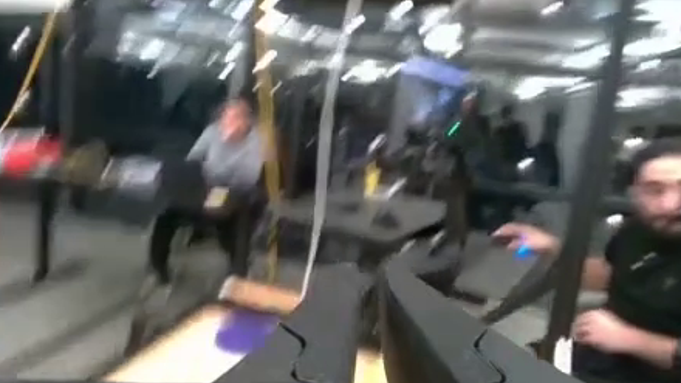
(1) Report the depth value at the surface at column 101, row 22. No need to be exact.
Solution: 374 centimetres
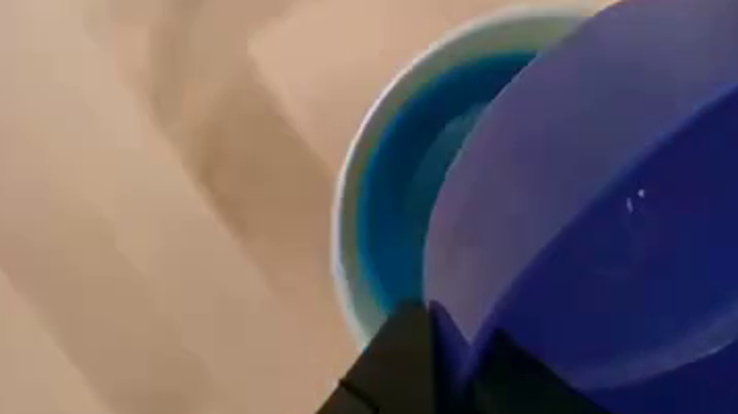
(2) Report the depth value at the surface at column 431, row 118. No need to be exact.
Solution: 24 centimetres
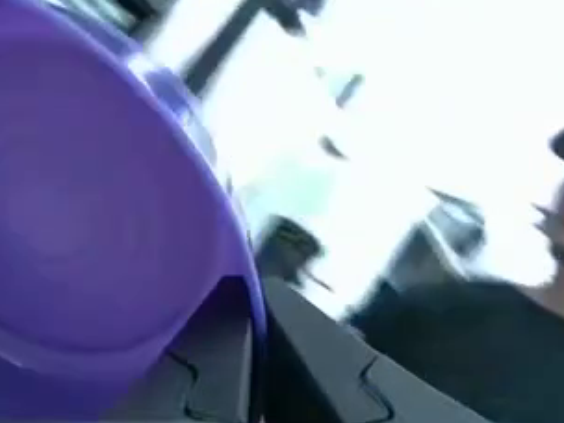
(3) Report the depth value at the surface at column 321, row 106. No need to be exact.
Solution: 364 centimetres
